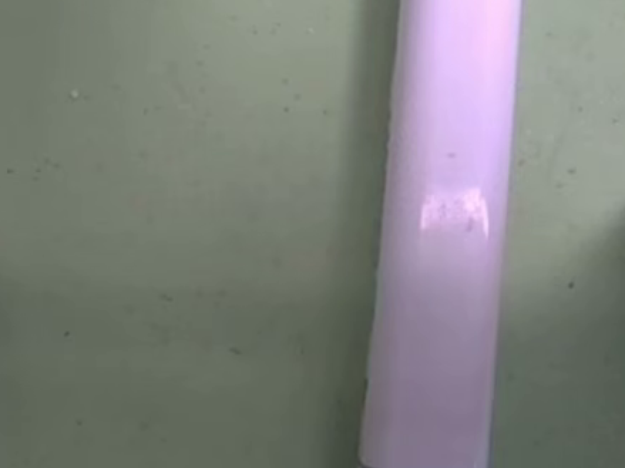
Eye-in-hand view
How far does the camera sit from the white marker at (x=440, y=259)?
About 11.2 centimeters.

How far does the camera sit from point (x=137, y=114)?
About 11.6 centimeters.

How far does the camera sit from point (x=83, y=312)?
About 11.5 centimeters.

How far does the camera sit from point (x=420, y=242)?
About 11.2 centimeters.

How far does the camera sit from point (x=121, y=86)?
About 11.6 centimeters.

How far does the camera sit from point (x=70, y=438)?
About 11.4 centimeters.

